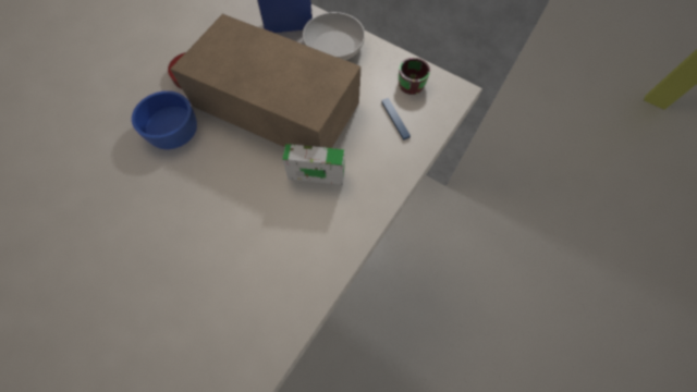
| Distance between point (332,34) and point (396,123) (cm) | 22.9 |
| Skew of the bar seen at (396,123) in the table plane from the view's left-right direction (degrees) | 67 |
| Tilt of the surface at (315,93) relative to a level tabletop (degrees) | 0 |
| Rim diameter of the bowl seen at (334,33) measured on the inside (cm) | 10.5 |
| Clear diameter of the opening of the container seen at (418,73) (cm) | 4.6 |
